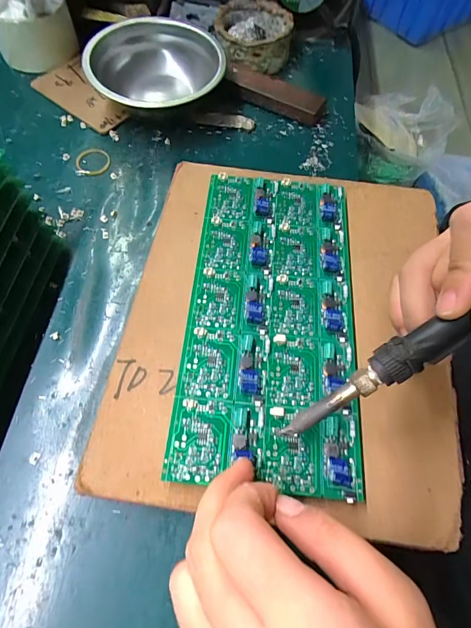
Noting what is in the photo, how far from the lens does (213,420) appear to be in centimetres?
20.6

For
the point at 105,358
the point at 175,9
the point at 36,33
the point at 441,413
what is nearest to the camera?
the point at 441,413

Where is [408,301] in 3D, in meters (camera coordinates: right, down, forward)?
(0.089, -0.006, 0.188)

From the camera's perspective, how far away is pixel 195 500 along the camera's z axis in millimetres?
196

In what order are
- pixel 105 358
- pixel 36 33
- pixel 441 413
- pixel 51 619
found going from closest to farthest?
pixel 51 619 < pixel 441 413 < pixel 105 358 < pixel 36 33

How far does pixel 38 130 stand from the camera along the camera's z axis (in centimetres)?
35.5

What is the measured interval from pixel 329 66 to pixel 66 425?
45.4 cm

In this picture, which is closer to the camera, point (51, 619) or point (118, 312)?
point (51, 619)

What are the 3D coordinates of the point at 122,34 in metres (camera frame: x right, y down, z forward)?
(-0.112, -0.277, 0.361)

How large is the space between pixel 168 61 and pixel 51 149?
0.503 feet

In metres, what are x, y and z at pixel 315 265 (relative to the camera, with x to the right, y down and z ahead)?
(0.056, -0.034, 0.256)

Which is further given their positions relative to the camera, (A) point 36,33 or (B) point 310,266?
(A) point 36,33

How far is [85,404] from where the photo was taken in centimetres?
23.4

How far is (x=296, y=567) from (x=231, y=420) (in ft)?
0.303

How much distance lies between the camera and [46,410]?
23.1 centimetres

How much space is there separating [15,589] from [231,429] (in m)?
0.138

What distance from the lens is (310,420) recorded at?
184mm

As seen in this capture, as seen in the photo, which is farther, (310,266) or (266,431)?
(310,266)

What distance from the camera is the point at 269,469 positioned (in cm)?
19.5

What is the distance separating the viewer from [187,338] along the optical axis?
8.97 inches

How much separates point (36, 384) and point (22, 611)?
0.120 meters

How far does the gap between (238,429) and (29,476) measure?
0.127m

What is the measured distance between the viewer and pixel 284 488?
19.0cm
